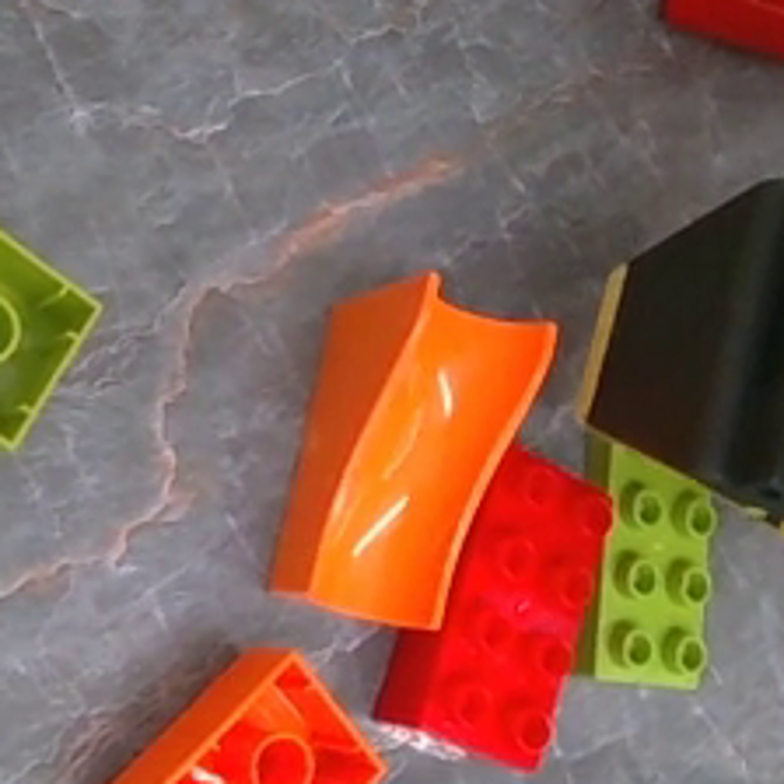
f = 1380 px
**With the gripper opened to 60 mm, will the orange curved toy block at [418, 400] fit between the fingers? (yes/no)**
yes

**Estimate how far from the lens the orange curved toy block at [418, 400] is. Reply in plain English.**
The distance from the camera to the orange curved toy block at [418, 400] is 271 mm.

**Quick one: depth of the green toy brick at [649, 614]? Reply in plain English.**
In this image, the depth of the green toy brick at [649, 614] is roughly 318 mm.

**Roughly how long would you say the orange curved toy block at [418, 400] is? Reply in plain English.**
The actual length of the orange curved toy block at [418, 400] is close to 65 mm.

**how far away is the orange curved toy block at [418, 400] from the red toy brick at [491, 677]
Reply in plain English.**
Measured point to point, the red toy brick at [491, 677] and the orange curved toy block at [418, 400] are 61 mm apart.

